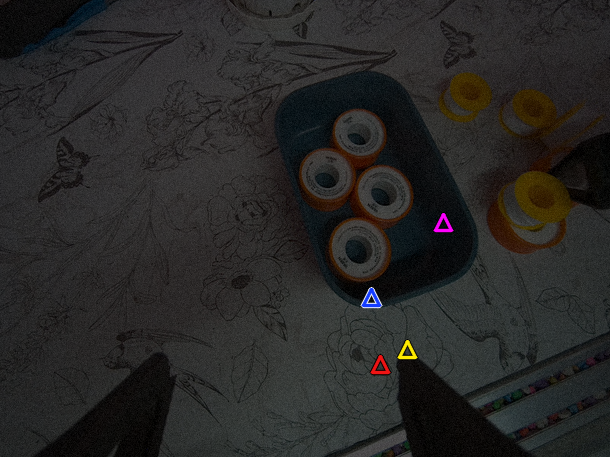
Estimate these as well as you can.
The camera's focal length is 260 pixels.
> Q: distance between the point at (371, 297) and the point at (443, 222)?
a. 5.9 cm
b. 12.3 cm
b. 12.3 cm
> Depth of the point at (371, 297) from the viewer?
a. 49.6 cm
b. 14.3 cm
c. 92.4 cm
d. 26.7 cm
d. 26.7 cm
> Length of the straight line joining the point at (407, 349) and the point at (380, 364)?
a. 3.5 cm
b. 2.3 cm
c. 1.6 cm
a. 3.5 cm
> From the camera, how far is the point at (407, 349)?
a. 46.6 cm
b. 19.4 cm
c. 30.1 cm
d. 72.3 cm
c. 30.1 cm
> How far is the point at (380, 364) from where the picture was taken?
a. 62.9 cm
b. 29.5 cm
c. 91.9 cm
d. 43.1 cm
b. 29.5 cm
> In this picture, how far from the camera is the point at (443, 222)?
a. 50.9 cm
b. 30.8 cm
b. 30.8 cm
